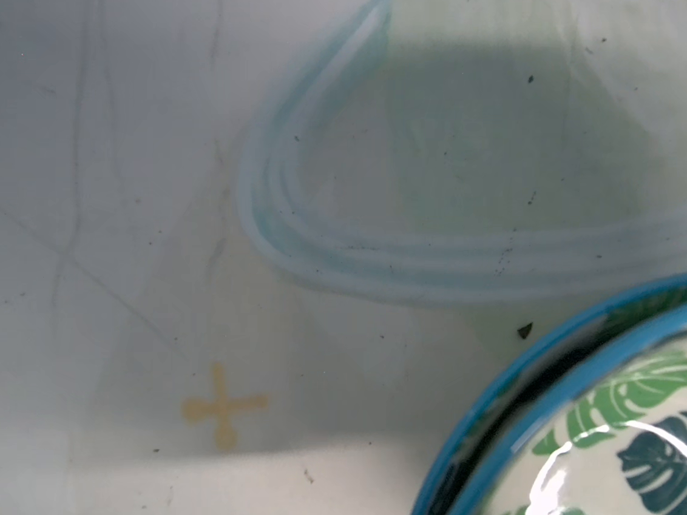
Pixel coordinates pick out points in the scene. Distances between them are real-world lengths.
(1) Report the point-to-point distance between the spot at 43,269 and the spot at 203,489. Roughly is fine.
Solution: roughly 70 millimeters
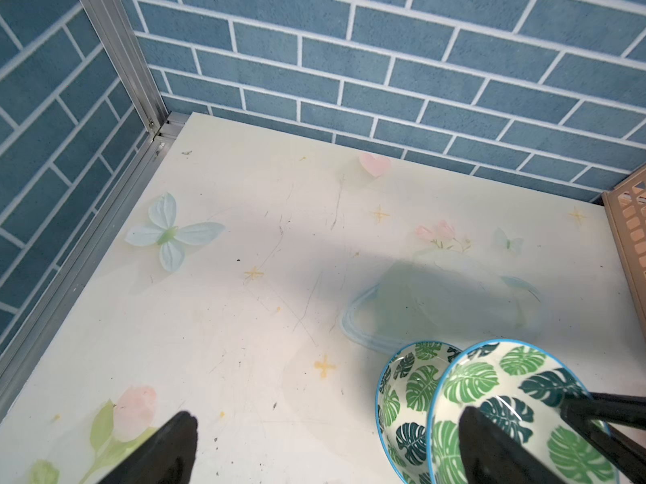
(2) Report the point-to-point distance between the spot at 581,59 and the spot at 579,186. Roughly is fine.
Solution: roughly 214 millimeters
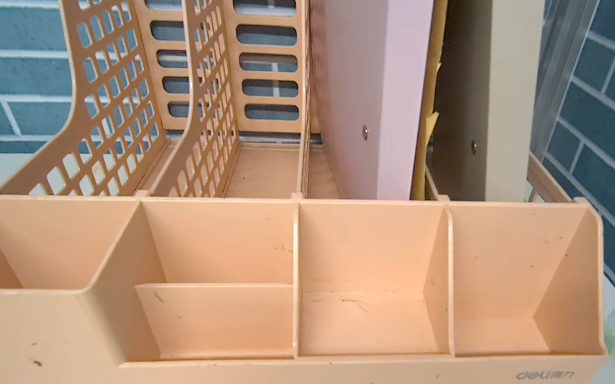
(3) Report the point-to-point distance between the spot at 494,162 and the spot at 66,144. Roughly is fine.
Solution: roughly 278 millimeters
